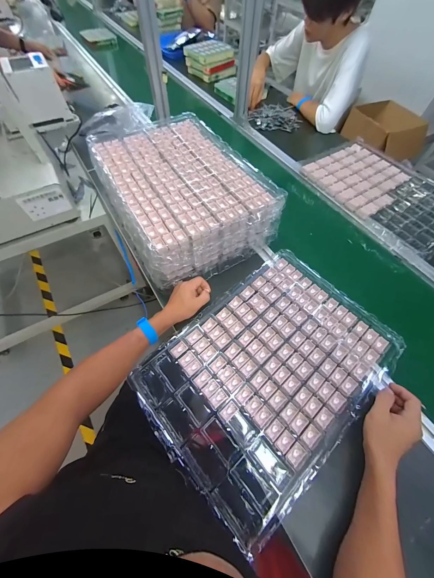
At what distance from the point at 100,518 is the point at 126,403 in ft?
0.665

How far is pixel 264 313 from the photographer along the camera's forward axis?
53.2 cm

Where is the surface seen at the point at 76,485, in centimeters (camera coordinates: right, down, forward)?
(-25.4, 35.6, 41.0)

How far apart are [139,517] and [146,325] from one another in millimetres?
353

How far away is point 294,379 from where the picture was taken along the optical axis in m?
0.472

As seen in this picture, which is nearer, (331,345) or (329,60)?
(331,345)

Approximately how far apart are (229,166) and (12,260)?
155.5 centimetres

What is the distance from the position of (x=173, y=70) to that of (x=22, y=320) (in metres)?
1.688

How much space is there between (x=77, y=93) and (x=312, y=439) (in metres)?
1.752

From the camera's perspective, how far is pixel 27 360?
4.162 ft

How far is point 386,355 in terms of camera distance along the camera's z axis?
488 millimetres

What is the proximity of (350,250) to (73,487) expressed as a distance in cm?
92.0

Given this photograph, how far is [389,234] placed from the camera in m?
0.659

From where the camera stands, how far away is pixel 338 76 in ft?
2.981

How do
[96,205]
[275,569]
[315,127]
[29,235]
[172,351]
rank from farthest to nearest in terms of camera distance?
[315,127], [96,205], [29,235], [275,569], [172,351]

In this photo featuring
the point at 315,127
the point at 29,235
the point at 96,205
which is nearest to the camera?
the point at 29,235

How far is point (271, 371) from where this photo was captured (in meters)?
0.479

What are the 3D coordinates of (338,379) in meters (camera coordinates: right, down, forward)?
(0.253, 0.187, 0.470)

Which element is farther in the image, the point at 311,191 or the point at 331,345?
the point at 311,191

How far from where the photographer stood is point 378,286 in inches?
29.70

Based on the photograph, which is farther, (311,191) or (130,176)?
(311,191)

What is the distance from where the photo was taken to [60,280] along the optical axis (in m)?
1.525

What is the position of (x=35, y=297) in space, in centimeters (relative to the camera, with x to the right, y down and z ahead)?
(-117.7, 5.6, 146.8)
